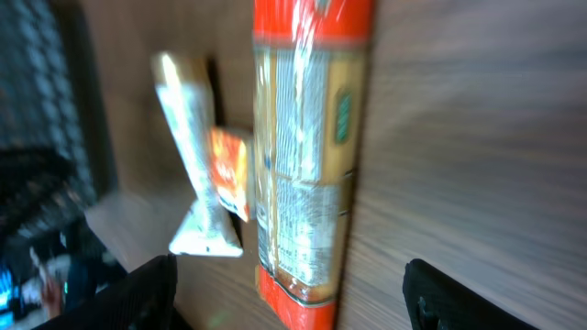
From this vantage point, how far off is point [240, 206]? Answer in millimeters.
260
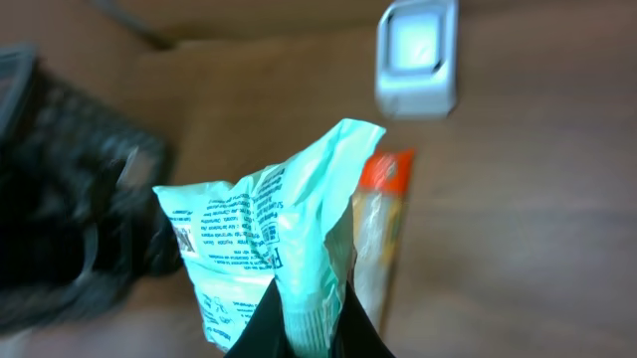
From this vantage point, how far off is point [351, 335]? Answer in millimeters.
61
